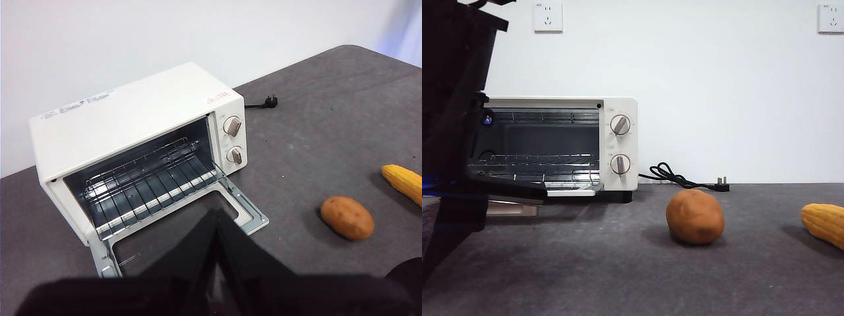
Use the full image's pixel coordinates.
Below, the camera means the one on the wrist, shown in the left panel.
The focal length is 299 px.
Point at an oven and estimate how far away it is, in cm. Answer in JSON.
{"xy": [132, 141], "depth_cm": 47.5}
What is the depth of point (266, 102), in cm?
86.6
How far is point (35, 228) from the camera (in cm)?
63.5
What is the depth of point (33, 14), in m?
0.622
